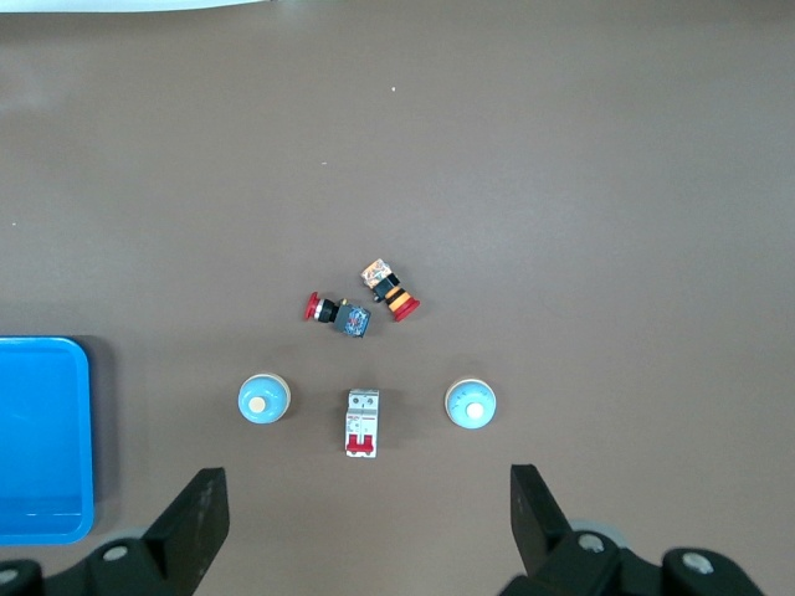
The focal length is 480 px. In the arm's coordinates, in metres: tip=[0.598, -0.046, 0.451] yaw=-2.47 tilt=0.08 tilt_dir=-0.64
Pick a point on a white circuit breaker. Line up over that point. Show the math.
White circuit breaker: pixel (363, 400)
Going straight down, the gripper lands at: (396, 333)
Error right in the picture ≈ -0.039 m
Error up in the picture ≈ -0.076 m
Picture right, in the arm's axes = (cos(yaw), sin(yaw)) = (cos(-2.47), sin(-2.47)) = (-0.783, -0.622)
Picture up, in the arm's axes = (-sin(yaw), cos(yaw)) = (0.622, -0.783)
Move = error right × picture right + error up × picture up = -0.039 × (-0.783, -0.622) + (-0.076) × (0.622, -0.783) = (-0.017, 0.084) m
Goal = tip + move = (0.598, -0.046) + (-0.017, 0.084) = (0.581, 0.038) m
Length of the move = √((-0.017)² + 0.084²) = 0.086 m
Lined up to begin with (within 0.02 m)? 0.086 ≥ 0.02, so no
